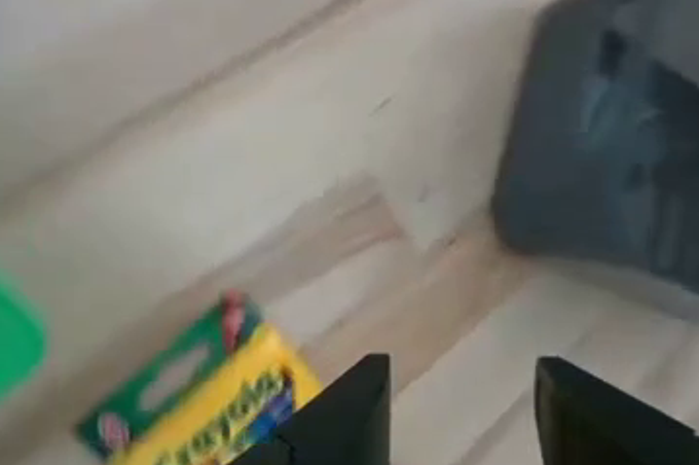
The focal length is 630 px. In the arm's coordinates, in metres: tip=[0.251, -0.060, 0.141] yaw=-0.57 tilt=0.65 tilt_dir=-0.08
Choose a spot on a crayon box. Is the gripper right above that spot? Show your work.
Crayon box: at (199, 425)
Where the gripper would land: (212, 303)
Gap right in the image ≈ -0.008 m
Gap up in the image ≈ -0.042 m
Image right, in the arm's axes = (cos(yaw), sin(yaw)) = (cos(-0.57), sin(-0.57)) = (0.842, -0.540)
Image up, in the arm's axes = (-sin(yaw), cos(yaw)) = (0.540, 0.842)
Move = gap right × image right + gap up × image up = -0.008 × (0.842, -0.540) + (-0.042) × (0.540, 0.842) = (-0.029, -0.031) m
Target = tip + move = (0.251, -0.060) + (-0.029, -0.031) = (0.222, -0.091) m
Distance to move = √((-0.029)² + (-0.031)²) = 0.042 m
Lined up (within 0.02 m)? 0.042 ≥ 0.02, so no
